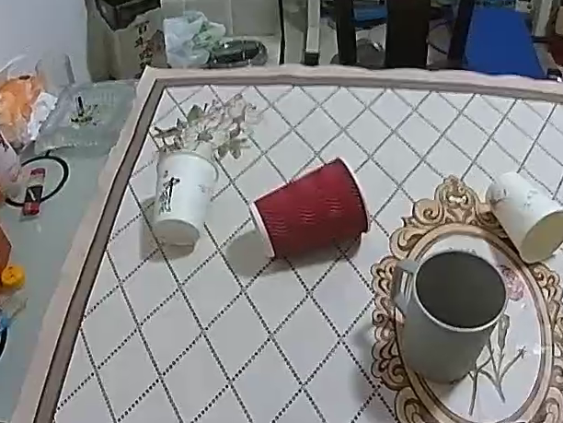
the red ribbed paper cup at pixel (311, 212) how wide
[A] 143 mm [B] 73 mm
B

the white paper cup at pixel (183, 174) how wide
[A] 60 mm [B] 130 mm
A

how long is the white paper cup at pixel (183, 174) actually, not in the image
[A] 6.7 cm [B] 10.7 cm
B

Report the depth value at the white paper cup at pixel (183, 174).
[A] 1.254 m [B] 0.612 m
B

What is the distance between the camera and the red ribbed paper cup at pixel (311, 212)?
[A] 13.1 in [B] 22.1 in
B

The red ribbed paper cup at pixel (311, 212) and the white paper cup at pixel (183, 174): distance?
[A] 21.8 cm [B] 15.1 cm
B

